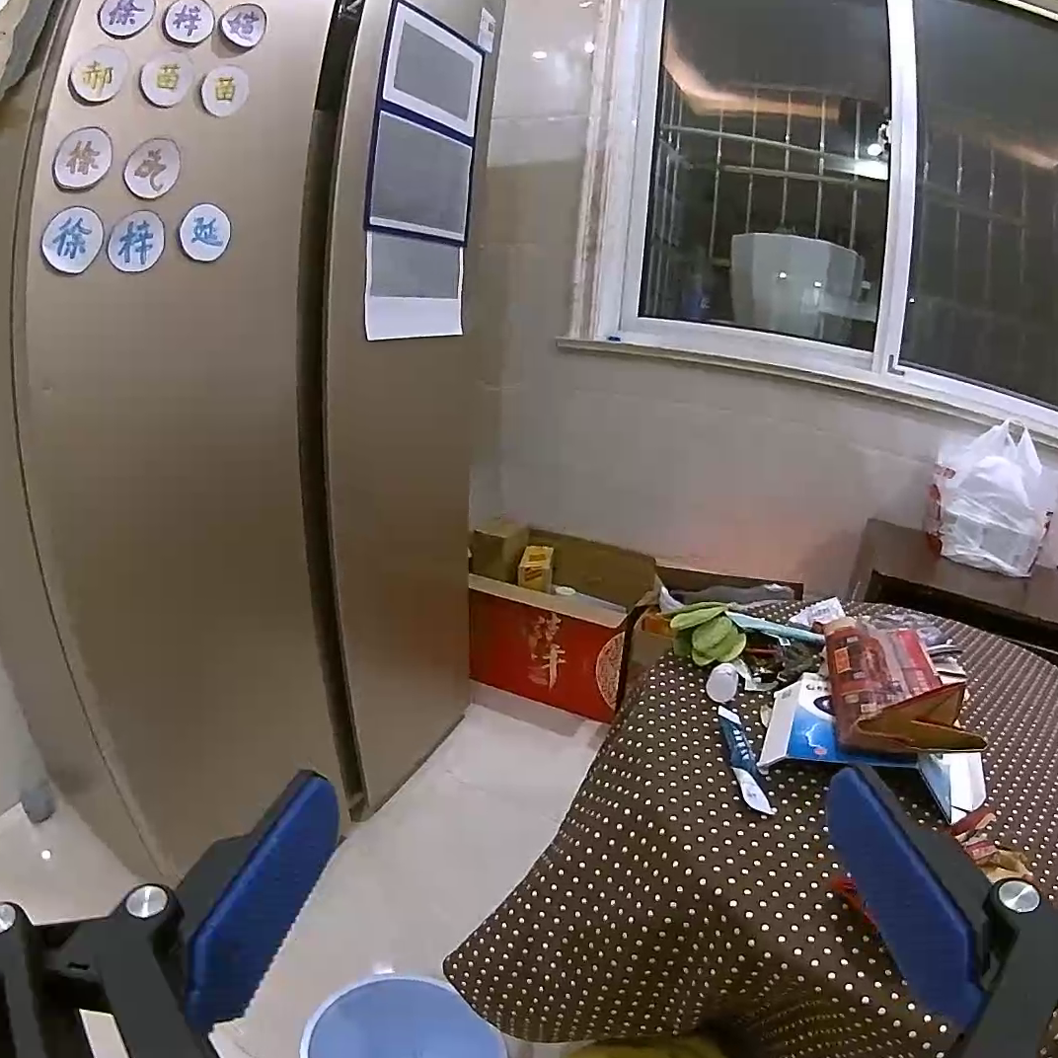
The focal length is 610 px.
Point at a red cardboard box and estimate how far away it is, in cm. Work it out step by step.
Location: (555, 647)
Edge pixels: (526, 697), (576, 537)
Apparent size = sqrt((576 - 526)^2 + (697 - 537)^2) = 168 px
Real size ≈ 46.1 cm
Distance from the camera = focal length * real size / apparent size = 610 * 46.1 / 168 = 167.4 cm
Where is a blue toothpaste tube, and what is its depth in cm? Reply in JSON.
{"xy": [740, 755], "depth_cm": 40.9}
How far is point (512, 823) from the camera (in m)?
1.245
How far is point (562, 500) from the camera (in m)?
1.675
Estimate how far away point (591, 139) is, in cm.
123.9
